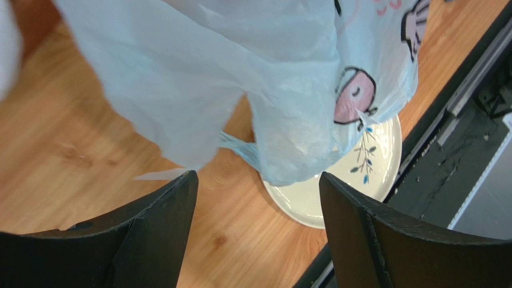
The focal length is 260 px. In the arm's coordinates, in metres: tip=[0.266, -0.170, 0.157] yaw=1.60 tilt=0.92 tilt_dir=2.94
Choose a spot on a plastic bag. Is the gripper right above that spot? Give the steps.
Plastic bag: pixel (317, 56)
Going straight down, the gripper lands at: (220, 163)
Gap right in the picture ≈ 0.045 m
Gap up in the picture ≈ 0.082 m
Picture right, in the arm's axes = (cos(yaw), sin(yaw)) = (cos(1.60), sin(1.60)) = (-0.029, 1.000)
Picture up, in the arm's axes = (-sin(yaw), cos(yaw)) = (-1.000, -0.029)
Move = gap right × picture right + gap up × picture up = 0.045 × (-0.029, 1.000) + 0.082 × (-1.000, -0.029) = (-0.083, 0.043) m
Target = tip + move = (0.266, -0.170) + (-0.083, 0.043) = (0.183, -0.127) m
Distance to move = √((-0.083)² + 0.043²) = 0.093 m
Lined up (within 0.02 m)? 0.093 ≥ 0.02, so no
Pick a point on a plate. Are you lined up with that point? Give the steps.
Plate: pixel (367, 167)
Going straight down, the gripper lands at: (220, 163)
Gap right in the picture ≈ 0.194 m
Gap up in the picture ≈ -0.006 m
Picture right, in the arm's axes = (cos(yaw), sin(yaw)) = (cos(1.60), sin(1.60)) = (-0.029, 1.000)
Picture up, in the arm's axes = (-sin(yaw), cos(yaw)) = (-1.000, -0.029)
Move = gap right × picture right + gap up × picture up = 0.194 × (-0.029, 1.000) + (-0.006) × (-1.000, -0.029) = (0.000, 0.194) m
Target = tip + move = (0.266, -0.170) + (0.000, 0.194) = (0.266, 0.024) m
Distance to move = √(0.000² + 0.194²) = 0.194 m
Lined up (within 0.02 m)? 0.194 ≥ 0.02, so no
